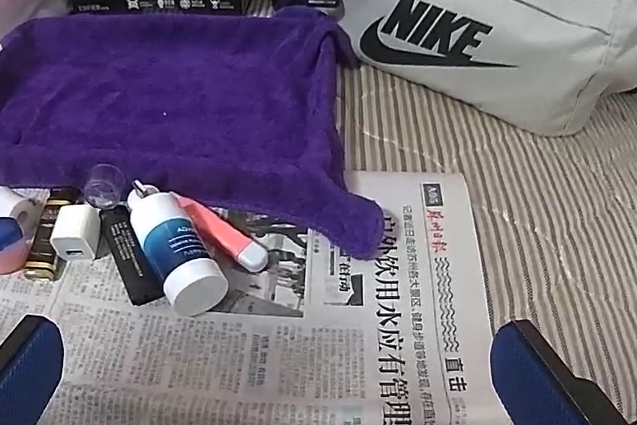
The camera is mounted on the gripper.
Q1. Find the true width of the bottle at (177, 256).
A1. 3.5 centimetres.

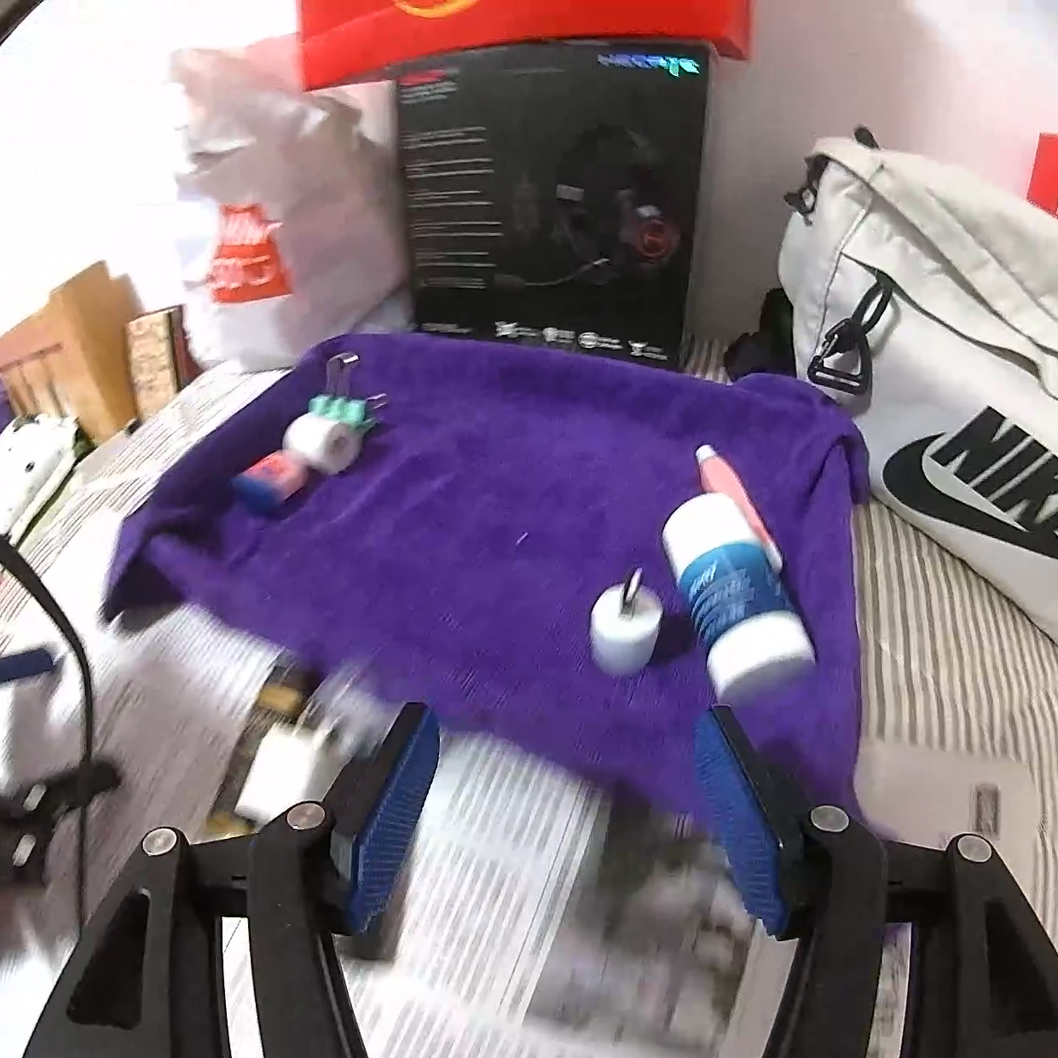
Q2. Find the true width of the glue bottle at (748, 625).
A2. 3.3 centimetres.

